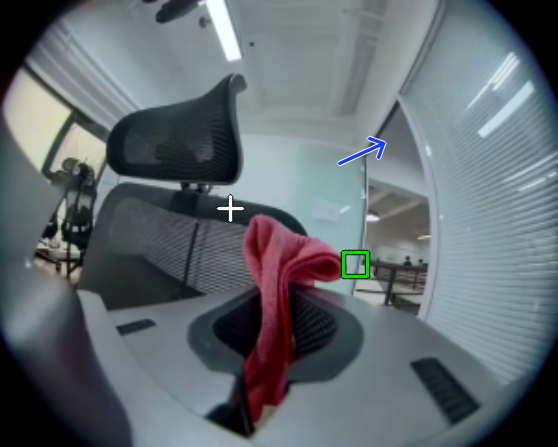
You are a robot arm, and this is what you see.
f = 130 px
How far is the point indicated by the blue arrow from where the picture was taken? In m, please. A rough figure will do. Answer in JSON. {"estimate_m": 1.2}
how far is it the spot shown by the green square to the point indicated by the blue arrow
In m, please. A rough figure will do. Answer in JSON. {"estimate_m": 1.5}
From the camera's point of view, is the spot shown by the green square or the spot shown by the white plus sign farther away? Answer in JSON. {"estimate": "spot shown by the green square"}
